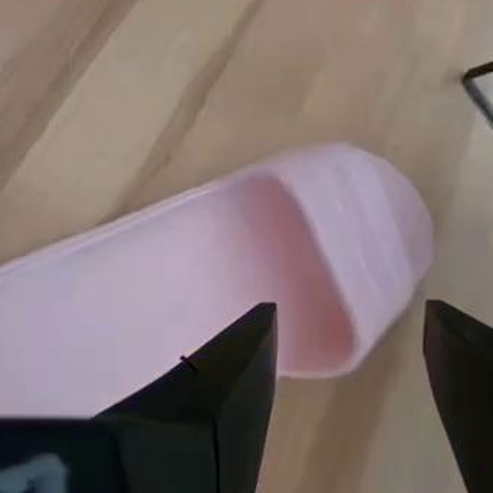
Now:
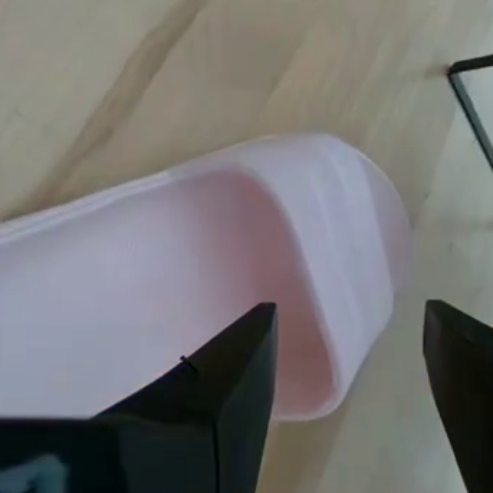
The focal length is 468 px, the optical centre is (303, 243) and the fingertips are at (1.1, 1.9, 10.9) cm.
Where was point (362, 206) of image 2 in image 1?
[379, 200]
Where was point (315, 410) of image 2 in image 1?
[337, 369]
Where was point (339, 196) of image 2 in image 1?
[356, 191]
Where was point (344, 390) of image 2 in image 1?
[361, 356]
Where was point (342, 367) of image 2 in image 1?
[362, 338]
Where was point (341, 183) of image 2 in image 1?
[355, 184]
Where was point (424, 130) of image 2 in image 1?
[444, 133]
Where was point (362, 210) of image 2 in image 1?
[379, 204]
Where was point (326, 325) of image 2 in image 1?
[348, 305]
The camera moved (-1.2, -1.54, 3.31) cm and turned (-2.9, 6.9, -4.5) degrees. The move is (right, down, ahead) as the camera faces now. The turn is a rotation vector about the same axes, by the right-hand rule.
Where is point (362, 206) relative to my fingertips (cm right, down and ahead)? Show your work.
In image 1: (379, 200)
Lens distortion: small
Without the rotation = (379, 200) rotated by (2.9, -6.9, 4.5) degrees = (326, 181)
Parallax in x = 326 - 362 = -36 px
Pixels from centre = 326 - 303 = 23 px
Depth = (focal length * move right - pixels from centre * move ahead) / parallax = (468 * (-1.2) - 23 * 3.31) / (-36) = (-561.6 - 76.13) / (-36) = -637.73 / (-36) = 17.7 cm
Right of the camera = (x - centre x) * depth / focal length = (362 - 303) * 17.7 / 468 = 2.2 cm
Down from the camera = (y - centre y) * depth / focal length = (206 - 243) * 17.7 / 468 = -1.4 cm
Offset = (right, down, depth) - fingertips = (2.2, -1.4, 17.7) - (1.1, 1.9, 10.9) = (1.1, -3.3, 6.8) cm
If I closed now, would that point be between the fingertips? no
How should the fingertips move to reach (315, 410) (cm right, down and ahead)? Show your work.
In image 1: (337, 369)
Lens distortion: small
Without the rotation = (337, 369) rotated by (2.9, -6.9, 4.5) degrees = (272, 344)
Parallax in y = 344 - 410 = -66 px
Pixels from centre = 344 - 243 = 101 px
Depth = (focal length * move down - pixels from centre * move ahead) / parallax = (468 * (-1.54) - 101 * 3.31) / (-66) = (-720.72 - 334.31) / (-66) = -1055.03 / (-66) = 16.0 cm
Right of the camera = (x - centre x) * depth / focal length = (315 - 303) * 16.0 / 468 = 0.4 cm
Down from the camera = (y - centre y) * depth / focal length = (410 - 243) * 16.0 / 468 = 5.7 cm
Offset = (right, down, depth) - fingertips = (0.4, 5.7, 16.0) - (1.1, 1.9, 10.9) = (-0.7, 3.8, 5.1) cm
If I closed now, would that point be between the fingertips? no
